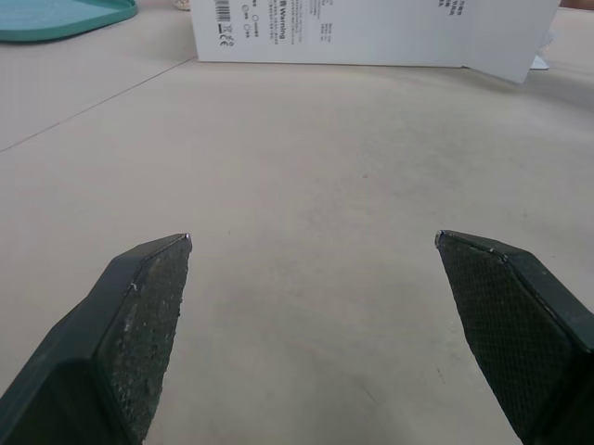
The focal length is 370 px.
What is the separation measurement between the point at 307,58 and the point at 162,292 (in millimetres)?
286

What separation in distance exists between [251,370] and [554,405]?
85 mm

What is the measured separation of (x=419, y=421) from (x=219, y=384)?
61 millimetres

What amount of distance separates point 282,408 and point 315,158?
0.144 meters

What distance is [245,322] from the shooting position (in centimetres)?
13.3

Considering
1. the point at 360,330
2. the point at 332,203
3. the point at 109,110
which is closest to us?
the point at 360,330

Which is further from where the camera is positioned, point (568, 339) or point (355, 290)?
point (355, 290)

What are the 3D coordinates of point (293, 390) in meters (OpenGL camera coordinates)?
(-0.001, -0.054, -0.116)

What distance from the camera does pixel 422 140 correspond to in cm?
23.7

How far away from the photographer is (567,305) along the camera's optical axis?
0.062 metres

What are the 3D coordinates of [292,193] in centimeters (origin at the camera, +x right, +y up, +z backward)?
(-0.2, 1.5, -19.3)

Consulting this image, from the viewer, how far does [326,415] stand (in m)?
0.110

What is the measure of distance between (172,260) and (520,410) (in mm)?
79

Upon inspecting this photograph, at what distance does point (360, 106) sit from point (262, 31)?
0.355 feet

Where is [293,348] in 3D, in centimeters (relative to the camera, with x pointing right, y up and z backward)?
(-0.1, -4.4, -12.7)

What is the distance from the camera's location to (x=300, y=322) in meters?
0.135

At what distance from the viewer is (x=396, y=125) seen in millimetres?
252

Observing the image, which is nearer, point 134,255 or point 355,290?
point 134,255

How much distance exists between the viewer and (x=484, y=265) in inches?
3.12

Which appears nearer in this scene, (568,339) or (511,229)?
(568,339)

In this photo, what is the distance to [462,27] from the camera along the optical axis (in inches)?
11.22

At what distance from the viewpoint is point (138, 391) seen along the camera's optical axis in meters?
0.066

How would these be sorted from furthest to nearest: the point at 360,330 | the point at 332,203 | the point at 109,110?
the point at 109,110
the point at 332,203
the point at 360,330
